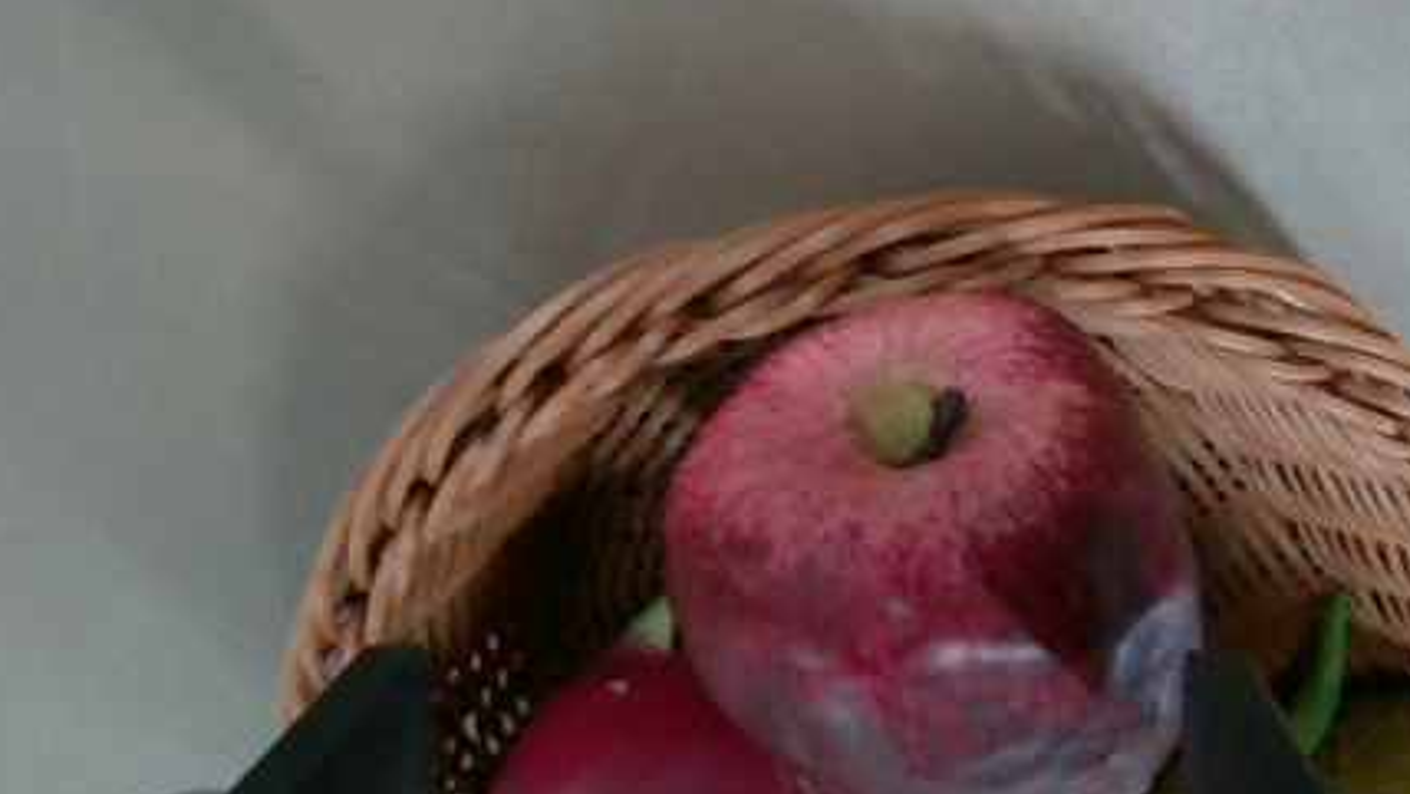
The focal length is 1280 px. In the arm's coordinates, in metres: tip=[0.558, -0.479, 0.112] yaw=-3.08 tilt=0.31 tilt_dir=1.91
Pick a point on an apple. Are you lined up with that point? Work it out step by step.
Apple: pixel (930, 571)
Going straight down, the gripper lands at: (806, 724)
Error right in the picture ≈ 0.016 m
Error up in the picture ≈ 0.021 m
Picture right, in the arm's axes = (cos(yaw), sin(yaw)) = (cos(-3.08), sin(-3.08)) = (-0.998, -0.062)
Picture up, in the arm's axes = (-sin(yaw), cos(yaw)) = (0.062, -0.998)
Move = error right * picture right + error up * picture up = 0.016 * (-0.998, -0.062) + 0.021 * (0.062, -0.998) = (-0.015, -0.022) m
Goal = tip + move = (0.558, -0.479) + (-0.015, -0.022) = (0.543, -0.501) m
Distance to move = sqrt((-0.015)^2 + (-0.022)^2) = 0.027 m
Lined up (within 0.02 m)? 0.027 >= 0.02, so no
